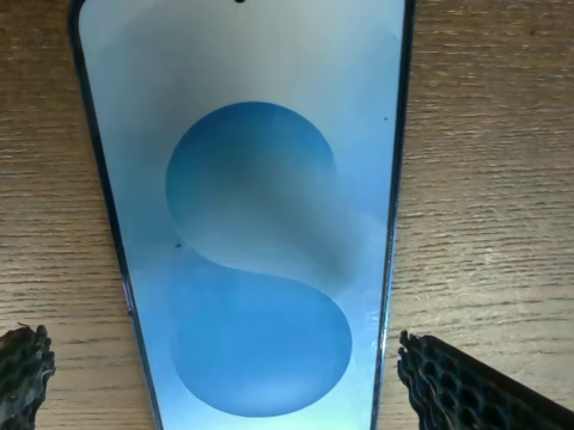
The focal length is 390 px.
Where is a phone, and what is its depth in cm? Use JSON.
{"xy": [245, 90], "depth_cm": 9.2}
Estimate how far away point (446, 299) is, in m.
0.125
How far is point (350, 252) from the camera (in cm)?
11.0
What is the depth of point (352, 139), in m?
0.098
